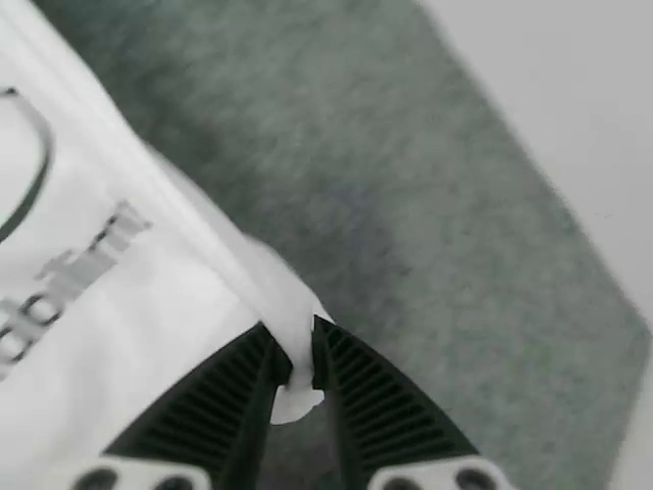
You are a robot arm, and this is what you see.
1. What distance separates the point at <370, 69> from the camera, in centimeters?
~27.4 cm
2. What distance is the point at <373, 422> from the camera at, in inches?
~3.5 in
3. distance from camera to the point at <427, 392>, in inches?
~11.7 in
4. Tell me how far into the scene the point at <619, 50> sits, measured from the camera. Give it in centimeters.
~26.6 cm
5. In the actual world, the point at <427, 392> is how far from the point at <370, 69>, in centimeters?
~20.3 cm
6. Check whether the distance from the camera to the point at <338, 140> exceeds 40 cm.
No
